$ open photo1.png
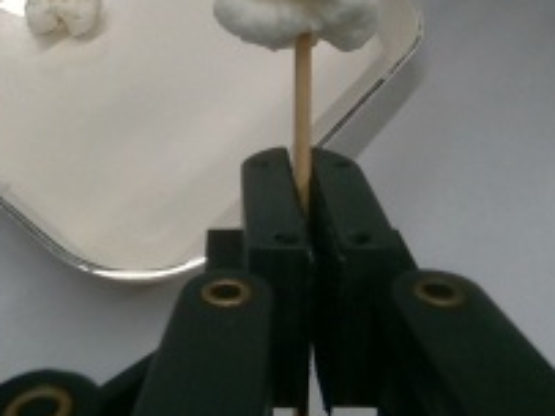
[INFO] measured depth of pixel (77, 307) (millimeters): 147
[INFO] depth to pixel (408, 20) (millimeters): 204
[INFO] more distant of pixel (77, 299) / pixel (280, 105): pixel (280, 105)
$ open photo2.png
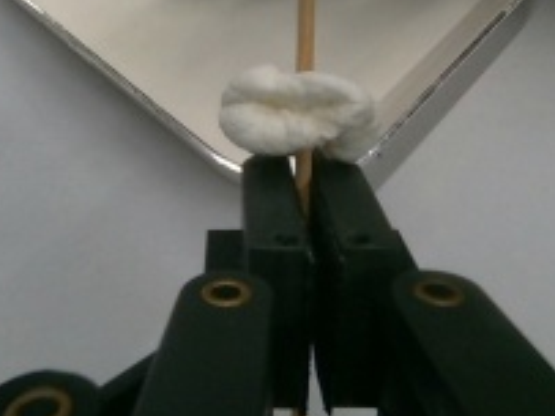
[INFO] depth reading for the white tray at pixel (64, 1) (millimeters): 180
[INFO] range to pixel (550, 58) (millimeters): 205
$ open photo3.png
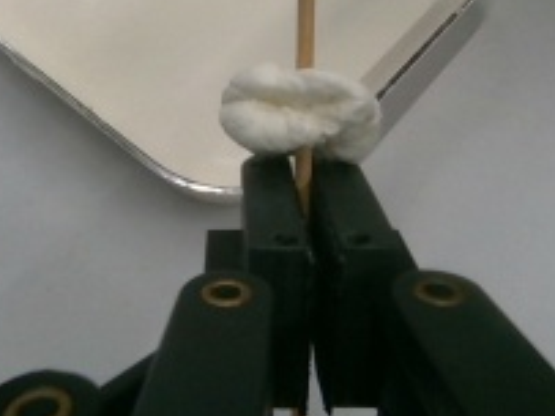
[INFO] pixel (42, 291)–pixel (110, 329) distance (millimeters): 19
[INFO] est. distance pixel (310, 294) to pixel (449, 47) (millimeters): 150
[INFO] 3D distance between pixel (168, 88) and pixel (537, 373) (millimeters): 137
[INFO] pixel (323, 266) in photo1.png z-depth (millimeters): 83
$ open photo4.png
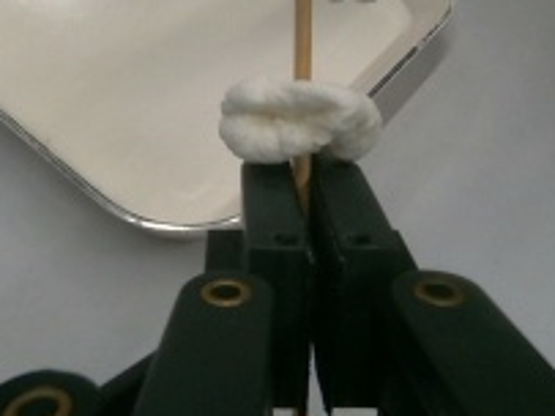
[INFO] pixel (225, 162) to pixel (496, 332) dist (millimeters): 115
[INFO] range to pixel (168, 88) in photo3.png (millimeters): 173
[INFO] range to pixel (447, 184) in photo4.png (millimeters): 182
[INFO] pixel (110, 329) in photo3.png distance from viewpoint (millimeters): 139
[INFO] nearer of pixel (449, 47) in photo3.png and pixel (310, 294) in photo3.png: pixel (310, 294) in photo3.png
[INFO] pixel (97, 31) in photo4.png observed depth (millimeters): 188
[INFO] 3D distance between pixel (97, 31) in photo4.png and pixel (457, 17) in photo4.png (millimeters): 133
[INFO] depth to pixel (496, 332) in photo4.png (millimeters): 65
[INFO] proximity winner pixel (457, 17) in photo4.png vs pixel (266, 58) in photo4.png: pixel (266, 58) in photo4.png
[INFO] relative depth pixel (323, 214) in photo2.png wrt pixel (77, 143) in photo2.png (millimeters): -77
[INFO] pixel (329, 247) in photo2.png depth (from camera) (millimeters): 78
